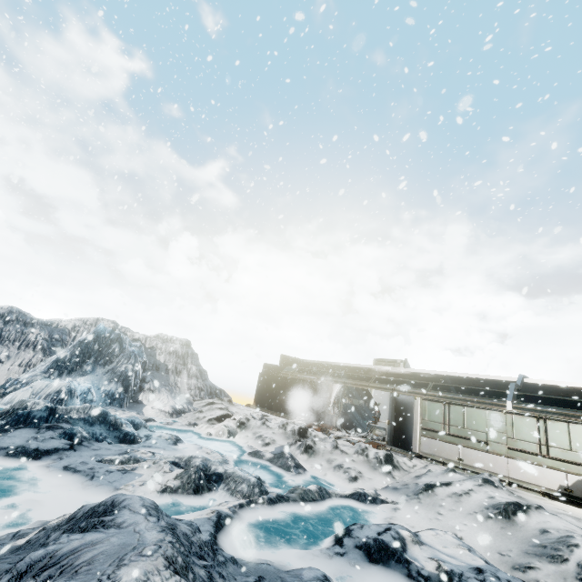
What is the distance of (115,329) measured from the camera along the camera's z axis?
2541 centimetres

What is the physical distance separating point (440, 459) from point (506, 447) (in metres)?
2.86

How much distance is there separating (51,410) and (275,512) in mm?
9217

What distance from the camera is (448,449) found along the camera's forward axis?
13.7 metres

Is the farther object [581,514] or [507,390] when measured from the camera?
[507,390]

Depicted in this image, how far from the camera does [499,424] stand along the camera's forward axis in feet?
41.4

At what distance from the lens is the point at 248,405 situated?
2434 cm

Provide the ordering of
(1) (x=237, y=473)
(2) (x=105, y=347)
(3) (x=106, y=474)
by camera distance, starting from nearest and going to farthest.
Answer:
(3) (x=106, y=474), (1) (x=237, y=473), (2) (x=105, y=347)

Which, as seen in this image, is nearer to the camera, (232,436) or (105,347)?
(232,436)

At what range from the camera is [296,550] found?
6.41 meters

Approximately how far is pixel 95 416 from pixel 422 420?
14.9 metres

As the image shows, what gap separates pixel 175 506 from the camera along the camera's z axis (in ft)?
24.6

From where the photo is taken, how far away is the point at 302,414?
68.0 ft

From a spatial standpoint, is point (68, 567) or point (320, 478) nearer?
point (68, 567)

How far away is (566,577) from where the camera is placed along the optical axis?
6391 mm

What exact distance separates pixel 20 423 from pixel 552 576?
1566 centimetres

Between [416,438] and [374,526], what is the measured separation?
29.1 ft

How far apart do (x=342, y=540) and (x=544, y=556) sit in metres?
4.90

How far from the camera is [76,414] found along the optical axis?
11195mm

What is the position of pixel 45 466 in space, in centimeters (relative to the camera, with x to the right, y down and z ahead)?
(-682, 488, 806)

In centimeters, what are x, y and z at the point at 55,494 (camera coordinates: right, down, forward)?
(-559, 484, 693)

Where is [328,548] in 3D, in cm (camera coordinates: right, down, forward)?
(84, 572, 646)

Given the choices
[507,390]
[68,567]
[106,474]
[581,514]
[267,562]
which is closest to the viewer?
[68,567]
